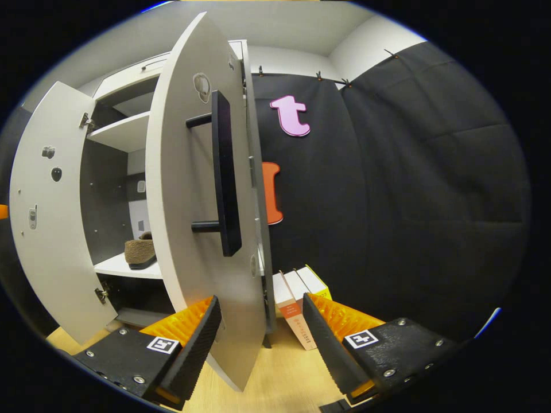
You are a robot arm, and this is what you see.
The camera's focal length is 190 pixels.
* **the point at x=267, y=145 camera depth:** 34.7 inches
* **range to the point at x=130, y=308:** 15.0 inches
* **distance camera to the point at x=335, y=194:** 35.8 inches
